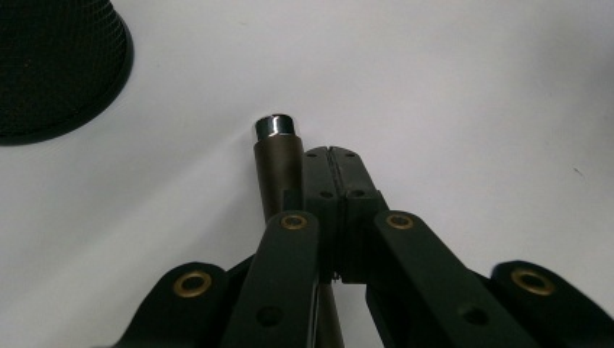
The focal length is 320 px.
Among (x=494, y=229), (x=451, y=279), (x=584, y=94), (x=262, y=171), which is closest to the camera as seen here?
(x=451, y=279)

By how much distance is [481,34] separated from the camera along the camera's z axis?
7.06 inches

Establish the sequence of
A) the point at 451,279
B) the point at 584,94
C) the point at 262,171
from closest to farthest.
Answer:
the point at 451,279, the point at 262,171, the point at 584,94

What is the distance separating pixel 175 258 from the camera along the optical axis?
4.54 inches

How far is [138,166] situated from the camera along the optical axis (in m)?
0.126

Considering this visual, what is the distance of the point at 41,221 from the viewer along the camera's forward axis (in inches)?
4.48

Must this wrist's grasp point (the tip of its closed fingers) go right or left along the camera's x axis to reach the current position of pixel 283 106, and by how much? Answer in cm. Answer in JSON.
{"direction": "left", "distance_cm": 2.1}

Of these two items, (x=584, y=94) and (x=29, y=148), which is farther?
(x=584, y=94)

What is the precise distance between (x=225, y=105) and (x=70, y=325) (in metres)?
0.099

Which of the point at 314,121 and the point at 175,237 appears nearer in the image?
the point at 175,237

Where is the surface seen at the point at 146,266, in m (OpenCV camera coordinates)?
(-0.058, 0.033, 0.113)

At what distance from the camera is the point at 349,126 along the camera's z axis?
0.477 ft

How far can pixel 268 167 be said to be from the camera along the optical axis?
0.105m

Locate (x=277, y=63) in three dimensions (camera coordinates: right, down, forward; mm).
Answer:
(-15, -54, 153)

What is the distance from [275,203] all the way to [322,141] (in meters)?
0.049

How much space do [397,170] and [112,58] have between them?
129mm

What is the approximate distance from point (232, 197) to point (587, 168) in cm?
17.2

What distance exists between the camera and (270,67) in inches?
5.96

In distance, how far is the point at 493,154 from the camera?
151 millimetres

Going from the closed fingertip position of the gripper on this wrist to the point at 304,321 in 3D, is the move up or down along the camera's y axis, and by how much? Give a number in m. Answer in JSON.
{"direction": "down", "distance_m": 0.020}

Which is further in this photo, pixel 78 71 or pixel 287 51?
pixel 287 51

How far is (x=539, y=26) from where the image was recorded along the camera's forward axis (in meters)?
0.188

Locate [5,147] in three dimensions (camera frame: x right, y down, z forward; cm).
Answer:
(-11.8, -1.1, 12.2)

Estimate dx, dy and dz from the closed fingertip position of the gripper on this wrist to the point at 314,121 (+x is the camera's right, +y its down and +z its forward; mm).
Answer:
(-6, -26, 32)

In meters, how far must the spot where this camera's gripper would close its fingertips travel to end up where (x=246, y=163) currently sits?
0.041

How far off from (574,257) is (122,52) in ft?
0.711

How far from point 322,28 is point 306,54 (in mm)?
20
